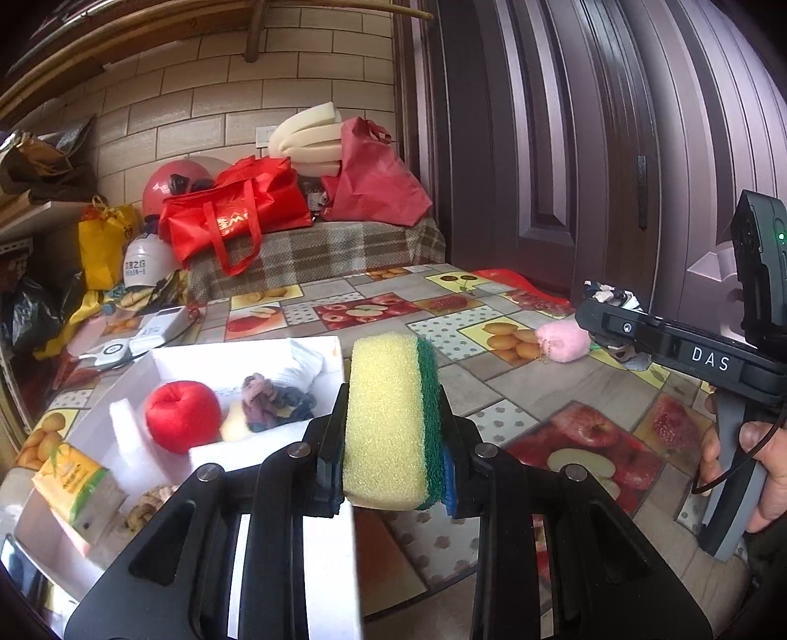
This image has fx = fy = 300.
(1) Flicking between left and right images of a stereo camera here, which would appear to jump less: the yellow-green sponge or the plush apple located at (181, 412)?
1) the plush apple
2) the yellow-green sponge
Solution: 1) the plush apple
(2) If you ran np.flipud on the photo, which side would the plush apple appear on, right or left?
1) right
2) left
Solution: 2) left
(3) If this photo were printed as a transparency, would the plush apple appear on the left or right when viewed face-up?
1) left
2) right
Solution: 1) left
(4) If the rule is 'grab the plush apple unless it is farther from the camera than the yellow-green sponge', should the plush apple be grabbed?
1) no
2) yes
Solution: 1) no
